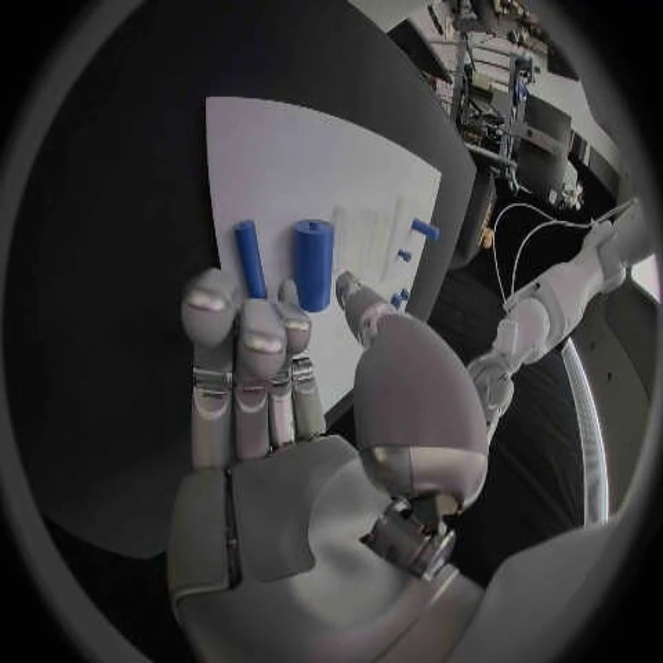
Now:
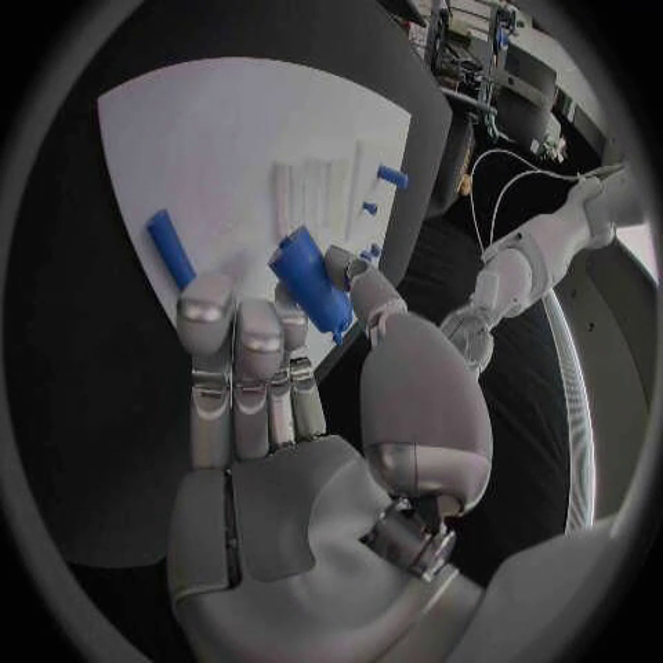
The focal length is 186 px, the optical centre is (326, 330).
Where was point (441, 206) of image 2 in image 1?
[464, 258]
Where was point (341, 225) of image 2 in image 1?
[380, 268]
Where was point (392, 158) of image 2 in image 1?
[425, 212]
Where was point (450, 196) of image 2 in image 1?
[473, 249]
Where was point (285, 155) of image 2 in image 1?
[344, 201]
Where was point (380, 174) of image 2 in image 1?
[414, 226]
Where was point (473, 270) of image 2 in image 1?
[495, 321]
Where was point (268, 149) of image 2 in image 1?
[333, 194]
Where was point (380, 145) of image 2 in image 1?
[415, 201]
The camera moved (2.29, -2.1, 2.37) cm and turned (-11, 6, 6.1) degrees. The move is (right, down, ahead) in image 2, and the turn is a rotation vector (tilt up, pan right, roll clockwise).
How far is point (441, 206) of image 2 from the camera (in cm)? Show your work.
In image 1: (464, 258)
Lens distortion: too large to triangulate
Depth by eye ≈ 110.1 cm
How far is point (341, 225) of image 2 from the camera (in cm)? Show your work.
In image 1: (380, 268)
Lens distortion: too large to triangulate
Depth by eye ≈ 23.2 cm
